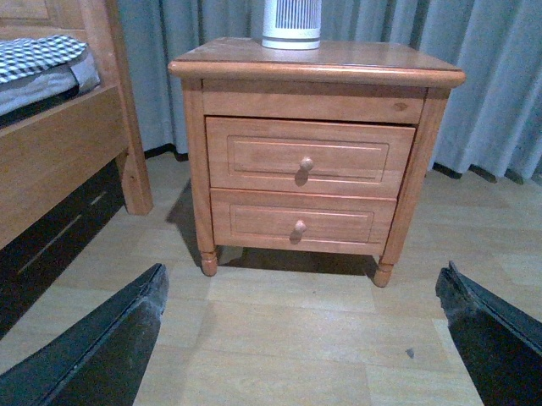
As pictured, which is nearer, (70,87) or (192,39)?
(70,87)

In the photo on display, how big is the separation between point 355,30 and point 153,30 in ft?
2.071

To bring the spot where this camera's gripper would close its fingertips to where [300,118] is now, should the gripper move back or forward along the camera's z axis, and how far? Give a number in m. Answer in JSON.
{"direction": "forward", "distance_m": 0.474}

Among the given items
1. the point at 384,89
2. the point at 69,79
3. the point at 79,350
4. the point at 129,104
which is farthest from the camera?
the point at 129,104

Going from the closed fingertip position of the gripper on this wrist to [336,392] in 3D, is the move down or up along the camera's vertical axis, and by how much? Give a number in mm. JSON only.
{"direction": "down", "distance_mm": 293}

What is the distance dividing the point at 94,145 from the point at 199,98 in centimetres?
30.7

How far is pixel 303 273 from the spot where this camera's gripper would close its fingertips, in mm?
729

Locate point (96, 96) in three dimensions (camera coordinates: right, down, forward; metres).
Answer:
(-0.369, -0.235, 0.708)

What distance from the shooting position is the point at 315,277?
31.62 inches

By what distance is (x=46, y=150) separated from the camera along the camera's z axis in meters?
0.589

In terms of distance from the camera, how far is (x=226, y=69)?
0.527 m

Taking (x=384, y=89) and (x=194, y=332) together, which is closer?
(x=384, y=89)

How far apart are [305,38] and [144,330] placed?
0.675m

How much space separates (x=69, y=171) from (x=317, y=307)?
1.869ft

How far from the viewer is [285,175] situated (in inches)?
24.71

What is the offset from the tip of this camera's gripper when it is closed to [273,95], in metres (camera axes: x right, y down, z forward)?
(-0.004, -0.204, 0.446)

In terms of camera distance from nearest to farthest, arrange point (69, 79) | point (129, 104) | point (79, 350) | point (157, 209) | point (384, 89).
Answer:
1. point (79, 350)
2. point (384, 89)
3. point (69, 79)
4. point (129, 104)
5. point (157, 209)

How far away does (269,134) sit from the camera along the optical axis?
59.0cm

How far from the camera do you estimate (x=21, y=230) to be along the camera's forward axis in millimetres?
549

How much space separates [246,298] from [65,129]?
1.617 ft

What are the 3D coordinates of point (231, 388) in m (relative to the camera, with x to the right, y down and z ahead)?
(-0.067, 0.308, 0.572)

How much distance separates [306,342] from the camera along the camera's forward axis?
2.138 ft

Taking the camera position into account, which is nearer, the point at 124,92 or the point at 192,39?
the point at 124,92

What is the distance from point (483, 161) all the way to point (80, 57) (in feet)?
4.469

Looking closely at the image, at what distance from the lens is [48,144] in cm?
59.2

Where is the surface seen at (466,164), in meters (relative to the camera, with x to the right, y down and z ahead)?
(0.730, -0.162, 1.253)

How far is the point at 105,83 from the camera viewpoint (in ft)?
2.555
